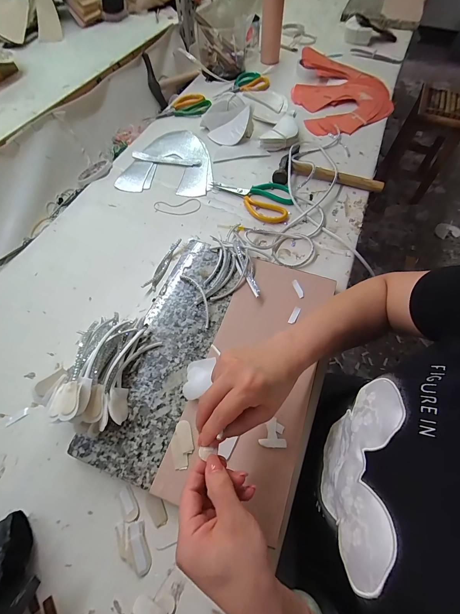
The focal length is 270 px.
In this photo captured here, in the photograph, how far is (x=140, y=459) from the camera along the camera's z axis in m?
0.349

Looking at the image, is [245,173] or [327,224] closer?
[327,224]

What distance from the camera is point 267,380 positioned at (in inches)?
9.99

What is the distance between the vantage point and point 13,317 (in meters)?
0.479

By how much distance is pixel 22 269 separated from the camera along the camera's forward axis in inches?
20.70

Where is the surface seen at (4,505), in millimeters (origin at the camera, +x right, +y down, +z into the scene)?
(-280, 246, 352)

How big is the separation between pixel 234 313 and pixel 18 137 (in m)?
0.596

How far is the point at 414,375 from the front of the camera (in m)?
0.235

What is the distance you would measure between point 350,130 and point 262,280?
0.571 meters

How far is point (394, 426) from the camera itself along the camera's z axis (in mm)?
222

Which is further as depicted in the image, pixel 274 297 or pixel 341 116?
pixel 341 116

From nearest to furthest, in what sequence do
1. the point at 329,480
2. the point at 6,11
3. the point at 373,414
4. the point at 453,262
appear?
the point at 373,414, the point at 329,480, the point at 6,11, the point at 453,262

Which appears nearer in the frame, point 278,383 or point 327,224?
point 278,383

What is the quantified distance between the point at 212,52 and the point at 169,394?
1.007 m

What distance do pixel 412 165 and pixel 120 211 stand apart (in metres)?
2.138

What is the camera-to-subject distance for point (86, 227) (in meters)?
0.566

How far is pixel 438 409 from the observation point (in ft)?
0.666

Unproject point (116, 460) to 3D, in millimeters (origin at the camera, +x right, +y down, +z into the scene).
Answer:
(-143, 194, 350)

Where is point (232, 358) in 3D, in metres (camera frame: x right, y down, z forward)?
(0.003, 0.053, 0.274)

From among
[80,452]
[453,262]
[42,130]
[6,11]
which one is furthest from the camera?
[453,262]

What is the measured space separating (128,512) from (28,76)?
960 mm

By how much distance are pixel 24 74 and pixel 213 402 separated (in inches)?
36.63

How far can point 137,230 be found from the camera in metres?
0.563
